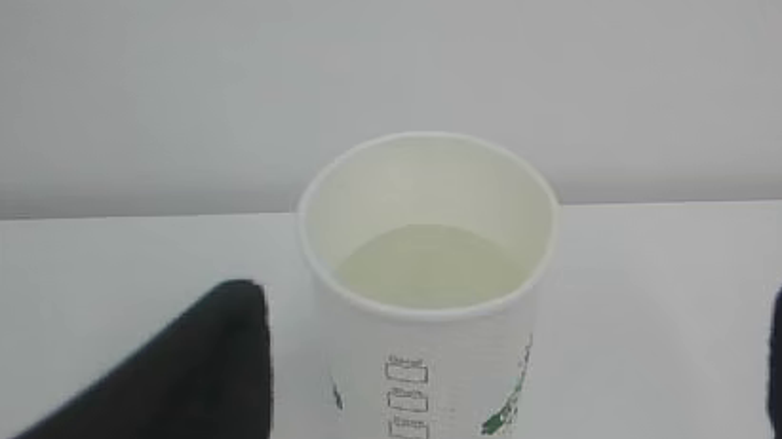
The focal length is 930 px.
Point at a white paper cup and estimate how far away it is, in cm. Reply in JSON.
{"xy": [423, 381], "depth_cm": 26.3}
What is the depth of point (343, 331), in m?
0.262
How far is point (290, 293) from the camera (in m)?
0.415
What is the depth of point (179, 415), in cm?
9.2
